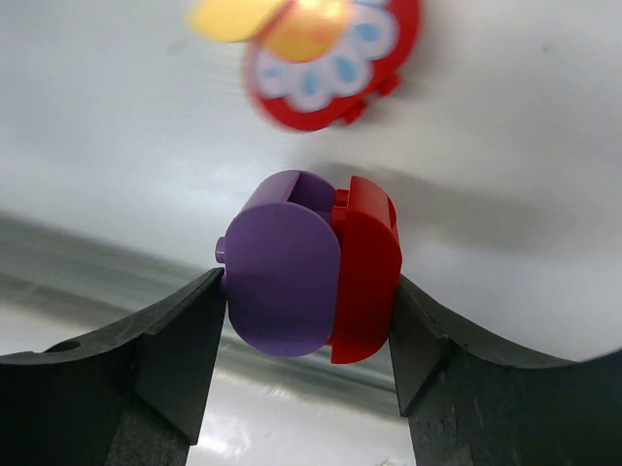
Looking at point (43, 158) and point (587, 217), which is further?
point (43, 158)

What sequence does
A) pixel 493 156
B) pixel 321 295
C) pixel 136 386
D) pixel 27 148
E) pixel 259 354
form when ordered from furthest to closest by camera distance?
pixel 259 354 > pixel 27 148 > pixel 493 156 > pixel 321 295 > pixel 136 386

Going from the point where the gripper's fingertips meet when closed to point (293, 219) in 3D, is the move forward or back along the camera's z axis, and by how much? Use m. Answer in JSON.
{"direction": "back", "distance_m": 0.033}

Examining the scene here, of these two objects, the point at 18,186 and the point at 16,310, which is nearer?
the point at 18,186

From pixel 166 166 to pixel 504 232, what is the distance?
16.3cm

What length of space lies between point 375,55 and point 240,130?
75 mm

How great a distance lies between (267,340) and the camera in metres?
0.14

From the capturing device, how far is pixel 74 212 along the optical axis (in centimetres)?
21.3

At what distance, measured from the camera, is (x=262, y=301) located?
0.426 feet

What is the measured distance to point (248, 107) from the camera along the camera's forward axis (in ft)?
0.55

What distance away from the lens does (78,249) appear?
0.23 m

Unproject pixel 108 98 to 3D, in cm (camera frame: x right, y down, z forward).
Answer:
(-10.1, -6.3, 18.0)

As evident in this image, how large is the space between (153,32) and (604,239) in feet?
0.70

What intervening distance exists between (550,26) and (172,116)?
0.16 meters

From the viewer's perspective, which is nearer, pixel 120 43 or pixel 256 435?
pixel 120 43

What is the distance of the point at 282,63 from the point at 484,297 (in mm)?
141

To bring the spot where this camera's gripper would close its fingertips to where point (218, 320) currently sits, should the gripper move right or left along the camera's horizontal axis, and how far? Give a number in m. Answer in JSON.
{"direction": "left", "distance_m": 0.030}

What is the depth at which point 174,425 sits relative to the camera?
0.10m

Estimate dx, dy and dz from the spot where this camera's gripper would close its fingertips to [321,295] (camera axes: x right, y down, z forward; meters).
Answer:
(0.006, 0.002, -0.023)

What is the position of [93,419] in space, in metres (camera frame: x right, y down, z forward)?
(-0.038, 0.032, 0.063)

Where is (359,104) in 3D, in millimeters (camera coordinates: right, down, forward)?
(14, -44, 134)

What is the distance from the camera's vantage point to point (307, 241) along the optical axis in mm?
119

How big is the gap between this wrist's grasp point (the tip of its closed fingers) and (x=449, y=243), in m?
0.07

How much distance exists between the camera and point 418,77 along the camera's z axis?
15.0cm

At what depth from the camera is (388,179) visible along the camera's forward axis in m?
0.17

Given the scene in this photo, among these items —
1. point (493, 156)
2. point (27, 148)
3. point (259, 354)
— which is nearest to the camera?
point (493, 156)

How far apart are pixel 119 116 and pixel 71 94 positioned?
0.03 metres
